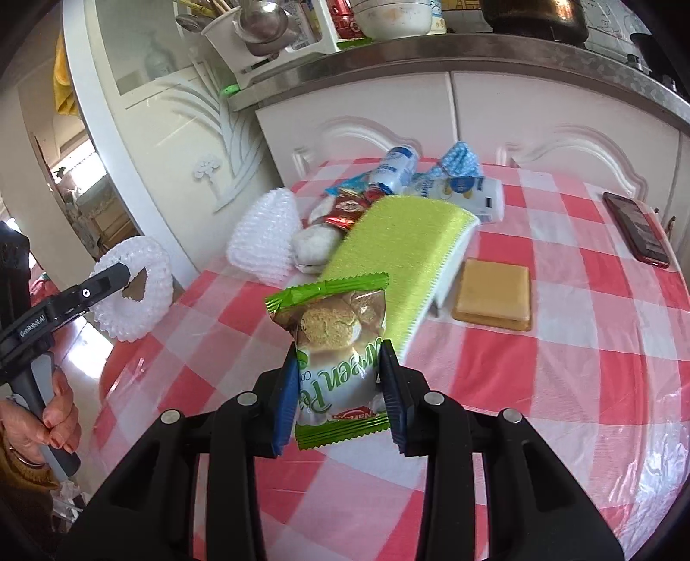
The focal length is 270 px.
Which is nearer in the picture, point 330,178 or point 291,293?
point 291,293

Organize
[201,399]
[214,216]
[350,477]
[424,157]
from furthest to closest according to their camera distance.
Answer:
1. [214,216]
2. [424,157]
3. [201,399]
4. [350,477]

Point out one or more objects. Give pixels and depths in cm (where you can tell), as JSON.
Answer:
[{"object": "red-and-white checked tablecloth", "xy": [582, 367]}, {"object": "white foam net ring", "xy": [134, 294]}, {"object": "dark red phone", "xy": [636, 229]}, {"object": "tan square block", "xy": [494, 294], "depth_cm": 16.9}, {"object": "green snack packet", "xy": [337, 358], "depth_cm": 10.2}]

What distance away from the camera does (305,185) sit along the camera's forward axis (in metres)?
0.416

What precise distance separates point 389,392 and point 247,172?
631mm

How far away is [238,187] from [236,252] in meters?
0.438

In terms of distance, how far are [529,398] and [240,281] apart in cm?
28.8

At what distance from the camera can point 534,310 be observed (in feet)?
0.515

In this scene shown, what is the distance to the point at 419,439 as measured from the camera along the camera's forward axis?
64 millimetres

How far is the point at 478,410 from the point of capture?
12.7 cm

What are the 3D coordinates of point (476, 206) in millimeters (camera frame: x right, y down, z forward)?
(105, -58, 181)

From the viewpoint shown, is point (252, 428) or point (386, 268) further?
point (386, 268)

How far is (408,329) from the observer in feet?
0.522

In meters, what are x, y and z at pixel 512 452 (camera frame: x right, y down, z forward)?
(0.045, 0.045, 0.047)

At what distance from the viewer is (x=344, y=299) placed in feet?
0.375

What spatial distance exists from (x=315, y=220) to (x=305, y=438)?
207 mm

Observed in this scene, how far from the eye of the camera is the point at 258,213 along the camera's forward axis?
245 millimetres

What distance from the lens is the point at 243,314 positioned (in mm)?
241
